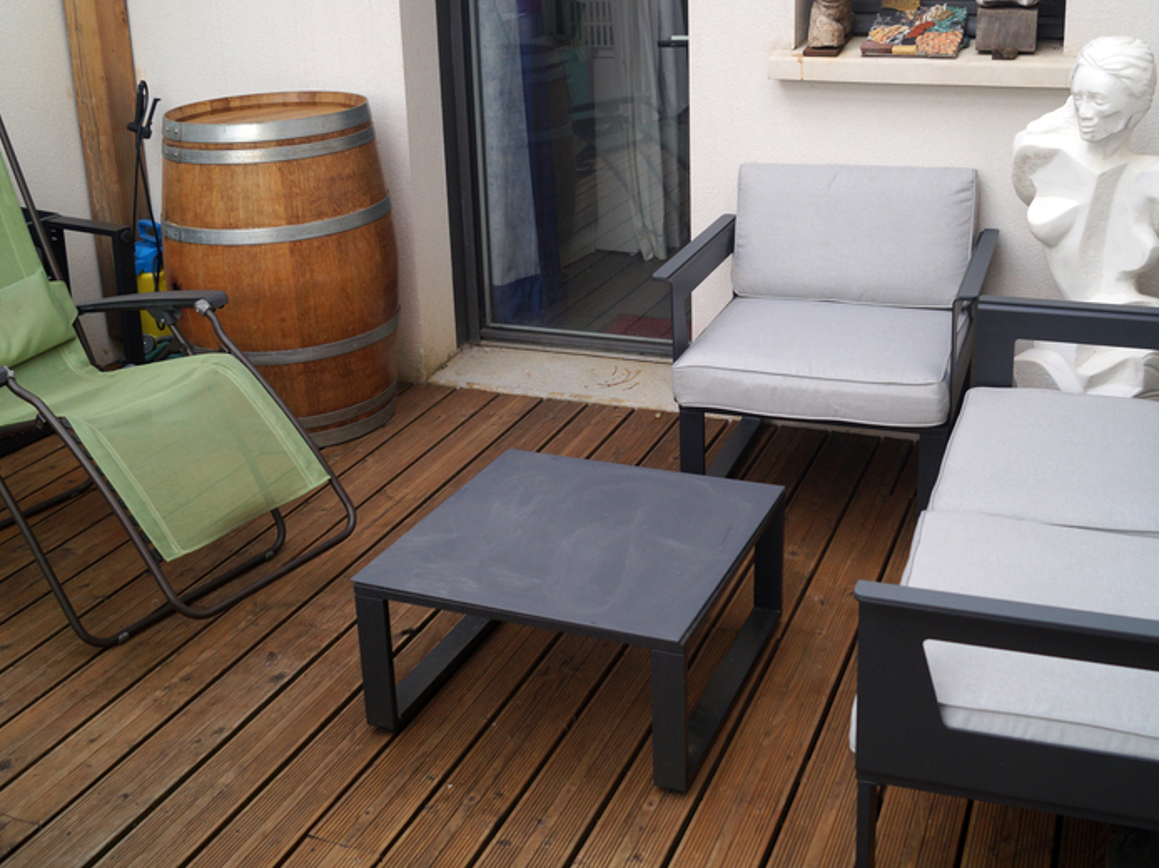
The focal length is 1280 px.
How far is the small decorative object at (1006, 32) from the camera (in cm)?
328.3
